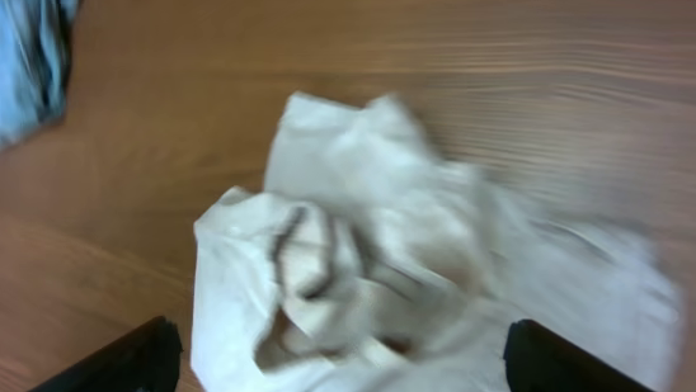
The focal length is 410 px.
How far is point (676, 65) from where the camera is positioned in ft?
0.906

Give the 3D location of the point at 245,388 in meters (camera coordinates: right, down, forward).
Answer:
(-0.057, 0.108, 0.231)

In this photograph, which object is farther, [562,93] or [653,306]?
[562,93]

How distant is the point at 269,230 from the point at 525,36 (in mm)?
245

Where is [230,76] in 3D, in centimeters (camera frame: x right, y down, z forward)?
(-12.1, -12.4, 42.2)

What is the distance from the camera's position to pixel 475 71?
1.073 feet

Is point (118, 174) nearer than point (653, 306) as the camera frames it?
No

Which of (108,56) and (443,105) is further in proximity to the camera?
(108,56)

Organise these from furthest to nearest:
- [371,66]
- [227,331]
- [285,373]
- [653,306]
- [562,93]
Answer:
1. [371,66]
2. [562,93]
3. [653,306]
4. [227,331]
5. [285,373]

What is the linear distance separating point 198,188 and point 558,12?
0.356 metres

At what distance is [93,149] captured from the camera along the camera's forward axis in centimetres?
49.0

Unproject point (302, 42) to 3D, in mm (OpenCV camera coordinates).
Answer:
(-43, -148, 393)

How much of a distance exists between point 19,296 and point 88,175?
182mm

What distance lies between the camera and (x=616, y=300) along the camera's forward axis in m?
0.274

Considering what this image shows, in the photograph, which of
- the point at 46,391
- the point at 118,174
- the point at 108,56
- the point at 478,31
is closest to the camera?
the point at 46,391

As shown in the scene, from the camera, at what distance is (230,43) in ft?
1.404

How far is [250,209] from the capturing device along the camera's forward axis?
0.811 ft

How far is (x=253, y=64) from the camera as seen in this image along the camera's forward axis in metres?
0.413

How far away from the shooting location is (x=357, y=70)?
1.206ft

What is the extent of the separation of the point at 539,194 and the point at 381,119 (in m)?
0.131

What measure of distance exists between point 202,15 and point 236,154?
0.170m

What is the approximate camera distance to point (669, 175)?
271mm

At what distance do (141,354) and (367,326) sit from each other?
15.5 centimetres
